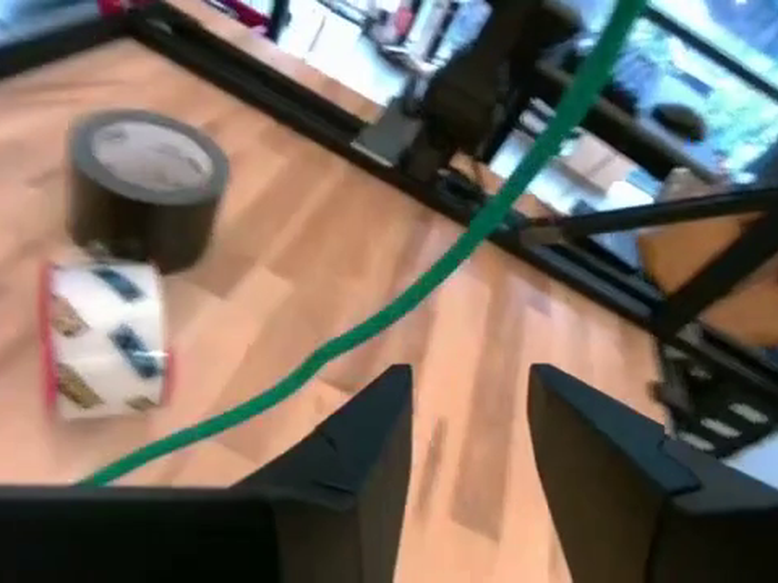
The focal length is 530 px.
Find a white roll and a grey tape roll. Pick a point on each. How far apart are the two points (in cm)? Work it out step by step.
White roll: at (104, 348), depth ≈ 25.9 cm
Grey tape roll: at (148, 164), depth ≈ 37.8 cm
Difference in the image plane ≈ 12.8 cm
Depth difference = 37.8 − 25.9 = 11.9 cm
Straight-line distance = √(difference in the image plane² + depth difference²) = √(12.8² + 11.9²) = 17.5 cm
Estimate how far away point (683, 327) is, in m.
0.662
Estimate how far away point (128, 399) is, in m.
0.275
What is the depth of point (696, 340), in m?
0.679
